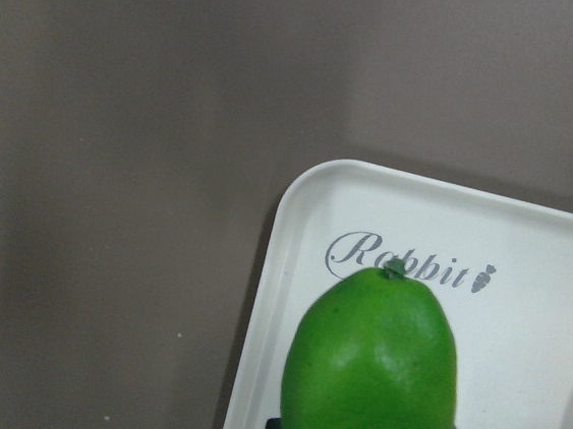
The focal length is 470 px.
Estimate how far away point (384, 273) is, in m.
0.15
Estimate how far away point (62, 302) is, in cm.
25.4
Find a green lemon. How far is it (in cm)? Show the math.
Position in the image: (373, 347)
Edge pixels: (290, 348), (455, 348)
Span in the image = 455 − 290 = 165 px
Actual span ≈ 5.1 cm
Distance = focal length × actual span / span in the image = 470 × 5.1 / 165 = 14.5 cm
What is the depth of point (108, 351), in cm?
25.7
